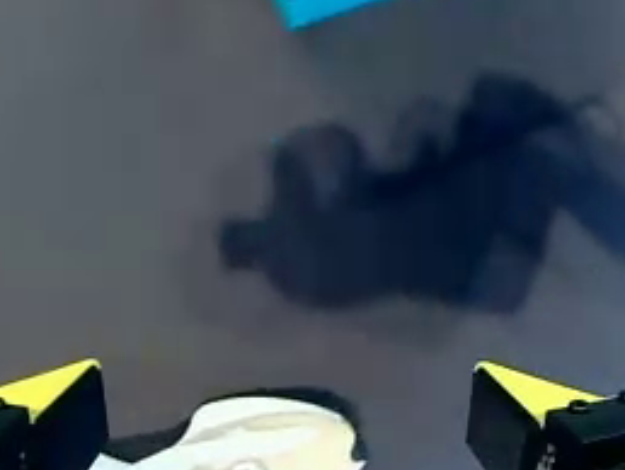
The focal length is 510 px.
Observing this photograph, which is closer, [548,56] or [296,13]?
[296,13]

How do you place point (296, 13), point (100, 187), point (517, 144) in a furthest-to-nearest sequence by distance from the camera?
point (517, 144) > point (100, 187) > point (296, 13)

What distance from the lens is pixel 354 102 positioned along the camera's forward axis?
14.44 inches

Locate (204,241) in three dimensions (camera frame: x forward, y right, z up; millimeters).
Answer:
(364, -78, -5)

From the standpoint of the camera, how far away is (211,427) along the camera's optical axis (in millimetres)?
351

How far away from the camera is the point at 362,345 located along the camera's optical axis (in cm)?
38.1

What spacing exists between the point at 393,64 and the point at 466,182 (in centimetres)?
10.7

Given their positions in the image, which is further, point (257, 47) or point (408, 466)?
point (408, 466)

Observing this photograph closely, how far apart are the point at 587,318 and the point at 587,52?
23.4cm

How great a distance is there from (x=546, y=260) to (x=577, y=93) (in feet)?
0.48

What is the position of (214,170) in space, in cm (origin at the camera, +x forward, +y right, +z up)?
(36.0, -7.0, 4.6)

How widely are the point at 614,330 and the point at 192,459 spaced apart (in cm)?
37.1

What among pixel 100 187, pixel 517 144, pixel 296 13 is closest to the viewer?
pixel 296 13

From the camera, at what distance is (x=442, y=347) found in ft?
1.27

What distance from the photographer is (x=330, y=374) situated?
381 millimetres

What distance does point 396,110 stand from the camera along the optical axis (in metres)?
0.37

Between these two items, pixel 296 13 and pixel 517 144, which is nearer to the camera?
pixel 296 13

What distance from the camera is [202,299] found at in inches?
14.45

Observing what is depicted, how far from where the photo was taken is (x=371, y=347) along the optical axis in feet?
1.25

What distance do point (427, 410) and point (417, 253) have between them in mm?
131

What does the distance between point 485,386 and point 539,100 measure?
341mm

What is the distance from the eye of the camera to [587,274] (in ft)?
1.31

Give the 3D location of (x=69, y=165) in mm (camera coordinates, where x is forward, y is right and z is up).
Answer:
(349, -182, 49)
